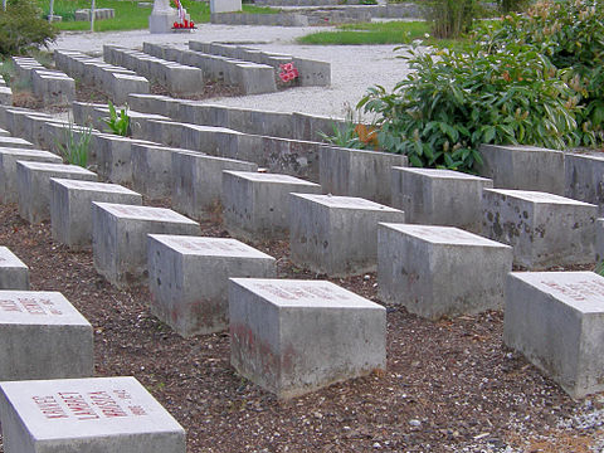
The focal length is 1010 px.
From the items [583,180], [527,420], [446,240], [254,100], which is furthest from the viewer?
[254,100]

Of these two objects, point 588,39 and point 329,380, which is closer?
point 329,380

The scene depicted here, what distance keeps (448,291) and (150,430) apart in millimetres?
2074

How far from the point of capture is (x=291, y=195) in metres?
5.91

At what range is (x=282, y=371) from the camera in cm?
405

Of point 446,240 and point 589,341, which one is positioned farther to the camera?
point 446,240

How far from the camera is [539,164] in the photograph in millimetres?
6920

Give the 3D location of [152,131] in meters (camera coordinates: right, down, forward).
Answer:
(-1.39, -0.88, 9.41)

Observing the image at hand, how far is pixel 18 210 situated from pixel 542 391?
15.1 feet

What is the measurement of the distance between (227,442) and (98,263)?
2.31 meters

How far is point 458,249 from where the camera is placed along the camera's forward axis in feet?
15.9

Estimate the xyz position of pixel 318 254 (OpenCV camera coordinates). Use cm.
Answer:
(10, 16, 567)

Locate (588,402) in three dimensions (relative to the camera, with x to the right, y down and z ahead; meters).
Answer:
(1.14, 0.70, 4.06)

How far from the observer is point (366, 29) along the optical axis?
84.8ft

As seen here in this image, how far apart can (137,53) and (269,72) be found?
3360 mm

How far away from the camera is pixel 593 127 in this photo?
31.5 ft

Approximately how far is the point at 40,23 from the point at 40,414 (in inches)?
610

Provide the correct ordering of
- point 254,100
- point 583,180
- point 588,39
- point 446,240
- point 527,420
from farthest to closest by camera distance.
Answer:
point 254,100 > point 588,39 > point 583,180 > point 446,240 > point 527,420

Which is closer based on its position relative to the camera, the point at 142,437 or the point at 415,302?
the point at 142,437

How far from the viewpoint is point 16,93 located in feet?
45.8

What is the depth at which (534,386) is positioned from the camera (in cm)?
417

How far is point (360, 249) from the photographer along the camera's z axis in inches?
224

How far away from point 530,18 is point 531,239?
4.58m
